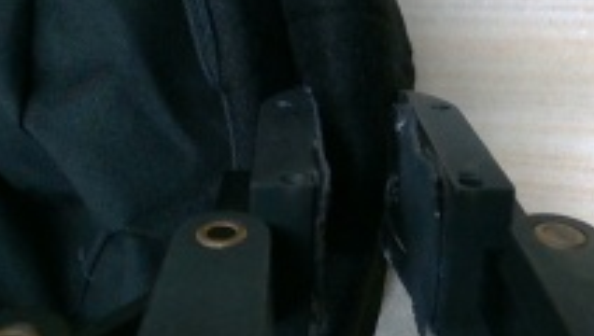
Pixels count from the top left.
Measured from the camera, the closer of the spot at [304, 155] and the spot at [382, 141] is the spot at [304, 155].
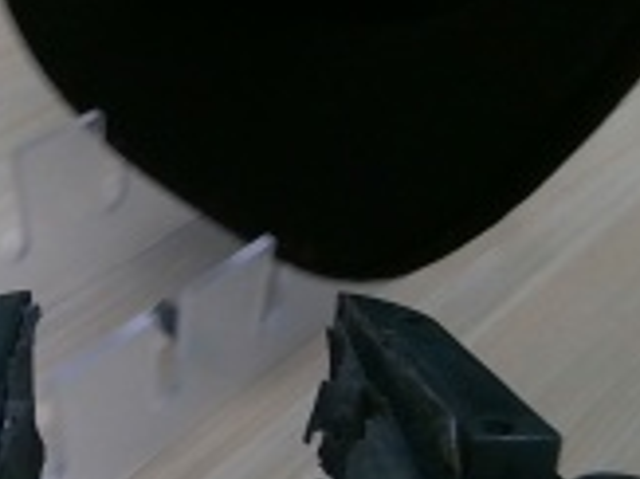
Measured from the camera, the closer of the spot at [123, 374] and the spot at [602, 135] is the spot at [123, 374].
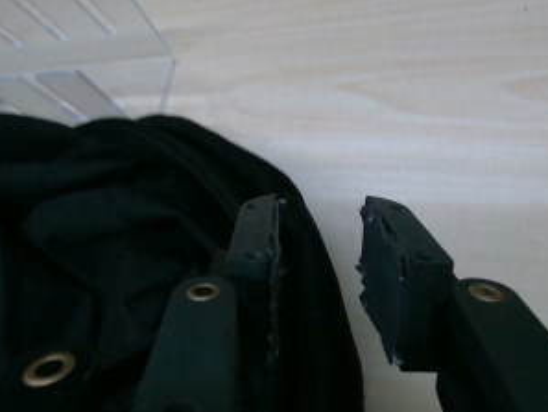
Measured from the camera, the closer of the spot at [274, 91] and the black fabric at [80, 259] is the black fabric at [80, 259].
